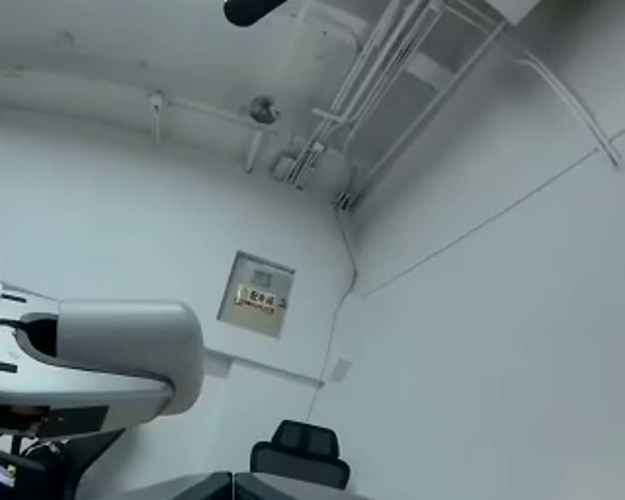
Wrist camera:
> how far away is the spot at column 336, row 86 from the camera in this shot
2074 millimetres
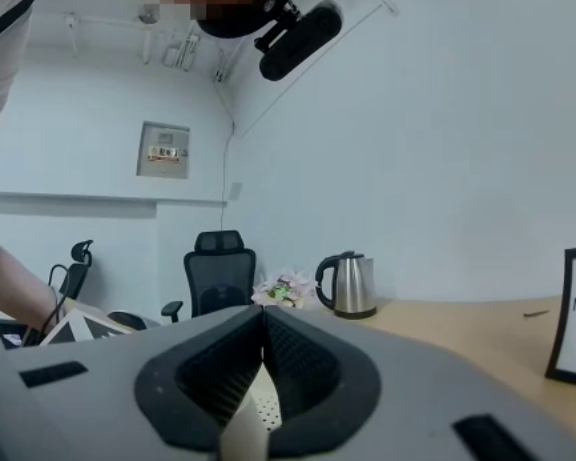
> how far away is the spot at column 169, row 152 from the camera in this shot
1557 millimetres
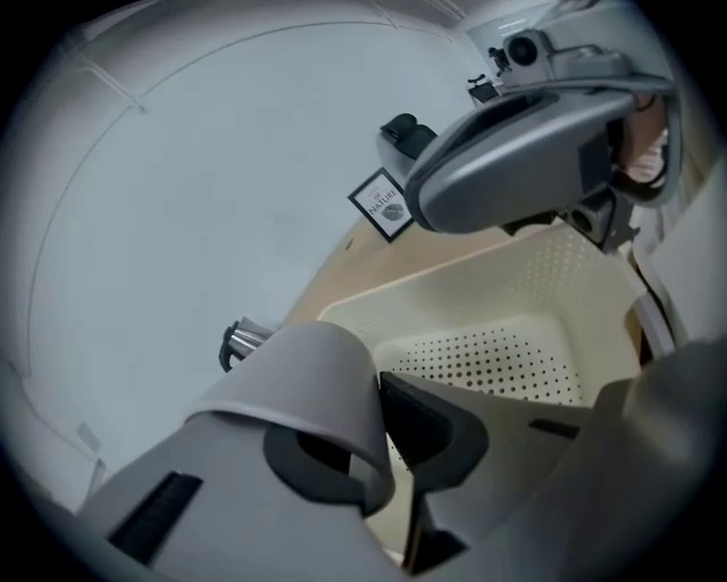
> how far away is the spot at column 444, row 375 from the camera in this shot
229 millimetres
